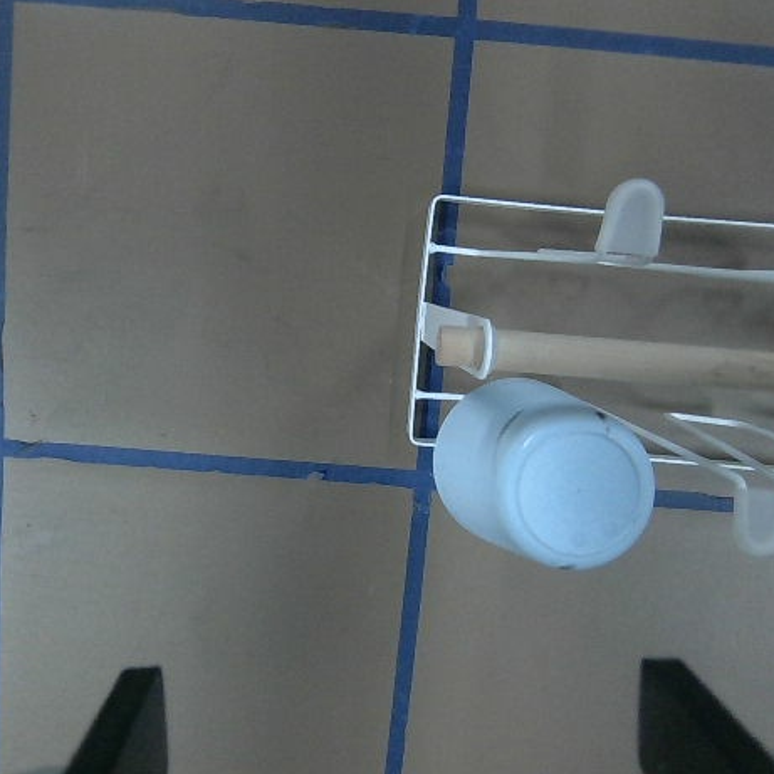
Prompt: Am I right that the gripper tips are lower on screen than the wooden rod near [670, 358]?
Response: yes

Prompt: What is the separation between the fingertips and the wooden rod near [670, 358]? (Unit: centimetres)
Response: 14.9 cm

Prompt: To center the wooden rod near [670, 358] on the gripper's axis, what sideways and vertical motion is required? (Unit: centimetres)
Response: 9.4 cm to the right; 6.1 cm up

